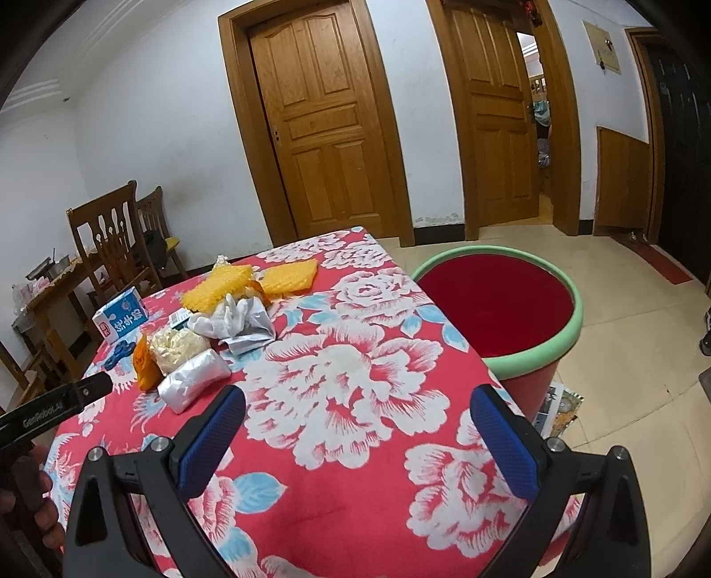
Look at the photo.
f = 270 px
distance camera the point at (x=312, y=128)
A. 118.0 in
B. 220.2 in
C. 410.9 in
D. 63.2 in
D.
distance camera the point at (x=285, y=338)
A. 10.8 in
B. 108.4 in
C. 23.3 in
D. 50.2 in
A.
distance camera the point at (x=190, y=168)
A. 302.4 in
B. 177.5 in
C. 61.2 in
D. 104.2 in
C.
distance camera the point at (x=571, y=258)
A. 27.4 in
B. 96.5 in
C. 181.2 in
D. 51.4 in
D.
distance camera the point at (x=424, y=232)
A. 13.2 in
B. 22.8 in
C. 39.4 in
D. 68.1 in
D.
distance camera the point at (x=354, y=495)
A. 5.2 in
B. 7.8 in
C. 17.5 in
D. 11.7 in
A.
